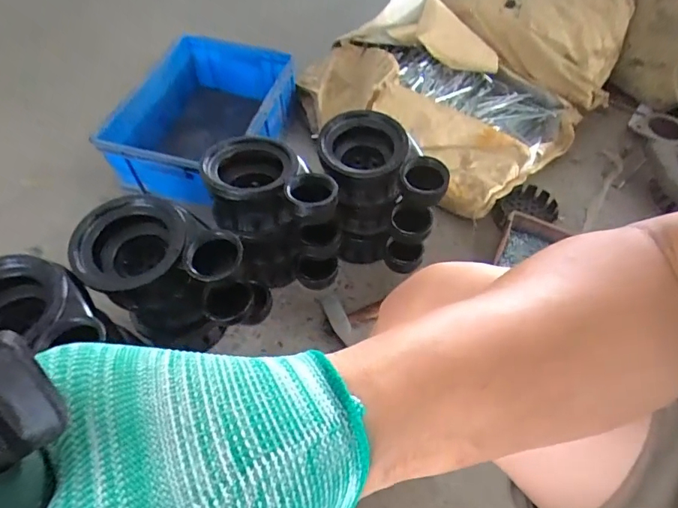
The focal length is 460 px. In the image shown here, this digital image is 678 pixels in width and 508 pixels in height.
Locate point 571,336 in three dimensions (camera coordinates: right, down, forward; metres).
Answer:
(0.108, 0.038, 0.203)

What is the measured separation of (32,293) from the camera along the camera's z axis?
63.3 centimetres

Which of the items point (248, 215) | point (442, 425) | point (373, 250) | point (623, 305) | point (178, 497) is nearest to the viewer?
point (178, 497)

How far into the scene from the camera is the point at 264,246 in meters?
0.776

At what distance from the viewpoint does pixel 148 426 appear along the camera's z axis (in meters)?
0.122

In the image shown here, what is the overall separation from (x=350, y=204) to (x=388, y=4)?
676mm

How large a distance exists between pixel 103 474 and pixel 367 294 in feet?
2.494

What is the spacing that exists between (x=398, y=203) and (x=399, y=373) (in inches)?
24.91

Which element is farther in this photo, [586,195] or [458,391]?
[586,195]

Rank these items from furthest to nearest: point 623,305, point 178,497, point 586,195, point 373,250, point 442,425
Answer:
point 586,195
point 373,250
point 623,305
point 442,425
point 178,497

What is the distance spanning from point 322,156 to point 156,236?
269mm

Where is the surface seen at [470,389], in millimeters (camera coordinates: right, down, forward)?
(51, 52, 173)

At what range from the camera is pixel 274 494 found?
12.1 centimetres

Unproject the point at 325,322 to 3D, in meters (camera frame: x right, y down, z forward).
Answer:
(-0.023, 0.121, 0.812)

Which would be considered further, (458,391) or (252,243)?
(252,243)

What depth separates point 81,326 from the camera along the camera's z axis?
1.803 feet

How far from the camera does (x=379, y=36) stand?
45.24 inches

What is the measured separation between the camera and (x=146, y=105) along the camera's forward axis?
115.8cm

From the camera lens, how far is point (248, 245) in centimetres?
75.5

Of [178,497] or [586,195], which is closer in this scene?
[178,497]

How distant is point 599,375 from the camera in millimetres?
209

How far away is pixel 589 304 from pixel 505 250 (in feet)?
2.328
